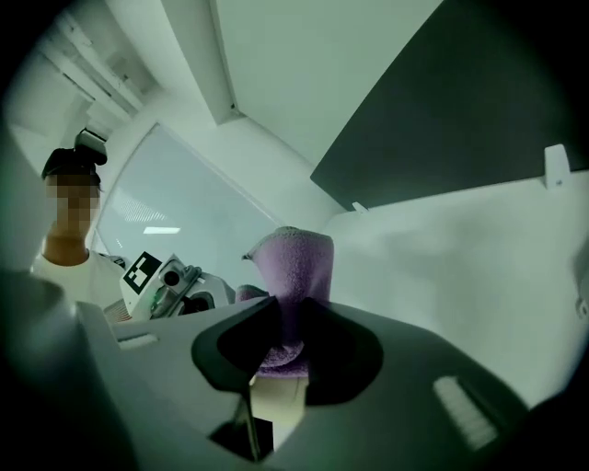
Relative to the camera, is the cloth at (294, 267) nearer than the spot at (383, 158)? Yes.
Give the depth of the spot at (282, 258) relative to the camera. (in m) 0.104
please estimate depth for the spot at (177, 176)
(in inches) 33.6
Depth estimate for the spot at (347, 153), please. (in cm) 34.9
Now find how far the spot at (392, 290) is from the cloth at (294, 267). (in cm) 26.1
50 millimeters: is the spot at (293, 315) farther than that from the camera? Yes.
